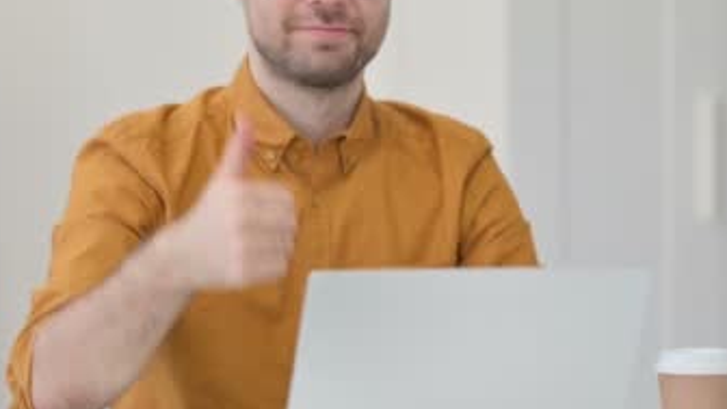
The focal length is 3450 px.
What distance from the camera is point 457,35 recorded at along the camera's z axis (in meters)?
6.11

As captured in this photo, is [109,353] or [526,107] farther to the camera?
[526,107]

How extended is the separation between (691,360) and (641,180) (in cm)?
242

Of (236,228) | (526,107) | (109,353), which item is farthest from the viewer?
(526,107)

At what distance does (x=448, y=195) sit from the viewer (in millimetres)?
4086

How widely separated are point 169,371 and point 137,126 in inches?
11.2

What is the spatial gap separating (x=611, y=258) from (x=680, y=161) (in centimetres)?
22

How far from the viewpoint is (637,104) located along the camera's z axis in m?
5.95

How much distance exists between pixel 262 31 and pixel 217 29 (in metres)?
2.81

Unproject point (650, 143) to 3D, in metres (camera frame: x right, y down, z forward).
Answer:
(0.50, -0.10, 5.96)

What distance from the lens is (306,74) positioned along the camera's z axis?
3.89 m

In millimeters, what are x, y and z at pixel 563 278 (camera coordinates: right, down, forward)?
(176, 65, 3029)

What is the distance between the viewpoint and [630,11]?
594cm

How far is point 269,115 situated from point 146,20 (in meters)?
2.68

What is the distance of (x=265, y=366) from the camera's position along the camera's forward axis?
384 cm

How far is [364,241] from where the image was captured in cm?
398

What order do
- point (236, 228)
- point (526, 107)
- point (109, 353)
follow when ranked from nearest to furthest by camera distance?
point (236, 228) < point (109, 353) < point (526, 107)

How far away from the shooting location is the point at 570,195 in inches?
232

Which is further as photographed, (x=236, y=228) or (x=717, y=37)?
(x=717, y=37)

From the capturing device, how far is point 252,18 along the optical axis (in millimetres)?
3913

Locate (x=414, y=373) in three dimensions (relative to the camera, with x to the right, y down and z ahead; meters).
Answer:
(0.04, 0.14, 2.96)

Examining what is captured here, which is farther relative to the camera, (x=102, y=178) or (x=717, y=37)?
(x=717, y=37)

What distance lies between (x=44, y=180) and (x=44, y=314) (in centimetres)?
299
